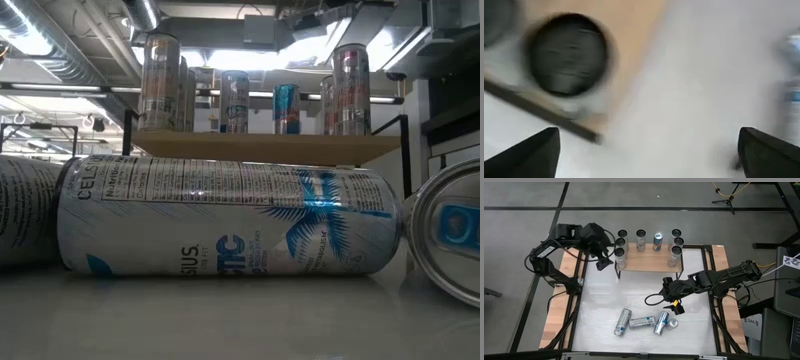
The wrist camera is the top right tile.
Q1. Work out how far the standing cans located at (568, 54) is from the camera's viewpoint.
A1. Roughly 16.0 centimeters.

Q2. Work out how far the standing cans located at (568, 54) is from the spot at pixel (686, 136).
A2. Roughly 33.8 centimeters.

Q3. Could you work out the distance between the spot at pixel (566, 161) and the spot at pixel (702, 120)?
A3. Roughly 22.9 centimeters.

